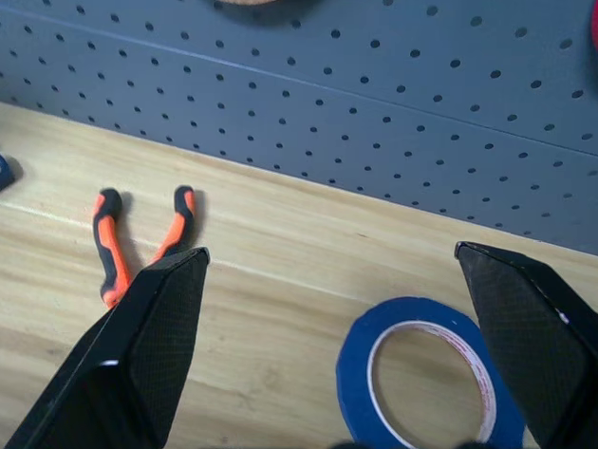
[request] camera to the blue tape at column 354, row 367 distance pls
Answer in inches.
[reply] 8.7 inches
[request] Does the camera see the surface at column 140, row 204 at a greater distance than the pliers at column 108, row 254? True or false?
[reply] true
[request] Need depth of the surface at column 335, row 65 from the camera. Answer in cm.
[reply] 23.6 centimetres
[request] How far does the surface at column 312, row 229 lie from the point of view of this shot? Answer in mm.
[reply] 298 millimetres
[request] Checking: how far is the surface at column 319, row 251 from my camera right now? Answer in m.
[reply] 0.285 metres
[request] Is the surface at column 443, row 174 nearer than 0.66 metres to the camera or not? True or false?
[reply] true
